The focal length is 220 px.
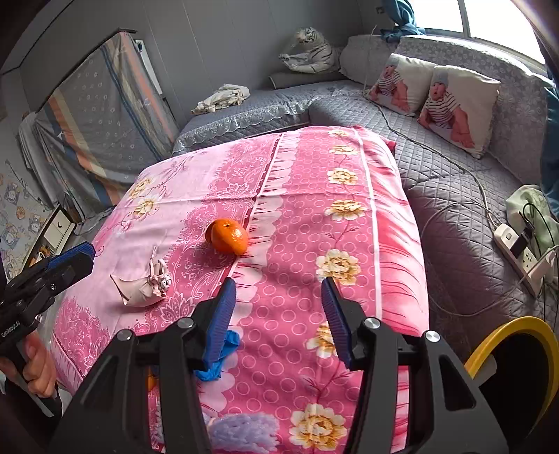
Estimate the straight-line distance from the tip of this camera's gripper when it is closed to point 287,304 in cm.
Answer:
10.3

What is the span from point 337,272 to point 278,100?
1.464m

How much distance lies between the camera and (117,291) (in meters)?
0.292

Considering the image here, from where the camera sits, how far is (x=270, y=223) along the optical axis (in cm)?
31.1

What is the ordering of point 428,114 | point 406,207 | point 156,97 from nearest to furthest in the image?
1. point 406,207
2. point 428,114
3. point 156,97

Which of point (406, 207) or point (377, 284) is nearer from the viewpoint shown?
point (377, 284)

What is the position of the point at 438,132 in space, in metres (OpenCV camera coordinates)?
(0.682, -0.403, 0.665)

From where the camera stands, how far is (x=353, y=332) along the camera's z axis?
2.89 inches

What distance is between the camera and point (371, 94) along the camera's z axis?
101.9 cm

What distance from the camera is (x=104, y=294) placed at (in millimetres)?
293

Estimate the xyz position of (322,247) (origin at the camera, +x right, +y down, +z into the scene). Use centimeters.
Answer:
(5.2, 2.5, 25.4)

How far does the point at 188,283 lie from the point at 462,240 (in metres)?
0.541

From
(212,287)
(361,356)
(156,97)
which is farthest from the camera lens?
(156,97)

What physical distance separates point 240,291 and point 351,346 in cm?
19.6

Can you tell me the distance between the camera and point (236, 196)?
0.377m

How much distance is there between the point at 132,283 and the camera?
0.256 metres

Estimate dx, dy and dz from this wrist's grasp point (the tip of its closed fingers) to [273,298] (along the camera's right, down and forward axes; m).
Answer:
(-0.007, 0.043, 0.101)

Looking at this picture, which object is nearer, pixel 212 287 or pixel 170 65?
pixel 212 287

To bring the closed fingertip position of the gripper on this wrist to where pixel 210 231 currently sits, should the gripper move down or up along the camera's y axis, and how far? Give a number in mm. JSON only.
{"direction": "up", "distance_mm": 30}

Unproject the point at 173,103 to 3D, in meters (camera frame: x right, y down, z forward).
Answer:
(-1.155, -1.344, 1.848)

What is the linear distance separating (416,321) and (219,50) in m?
2.445

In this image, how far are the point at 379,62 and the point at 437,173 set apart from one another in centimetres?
124.7

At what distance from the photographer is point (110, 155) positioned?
5.169 feet

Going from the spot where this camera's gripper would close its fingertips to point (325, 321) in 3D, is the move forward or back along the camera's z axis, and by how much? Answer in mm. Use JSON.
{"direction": "forward", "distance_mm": 64}

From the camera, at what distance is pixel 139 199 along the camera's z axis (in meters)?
0.499

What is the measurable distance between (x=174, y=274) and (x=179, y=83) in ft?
7.548

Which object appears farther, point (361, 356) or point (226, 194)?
point (226, 194)
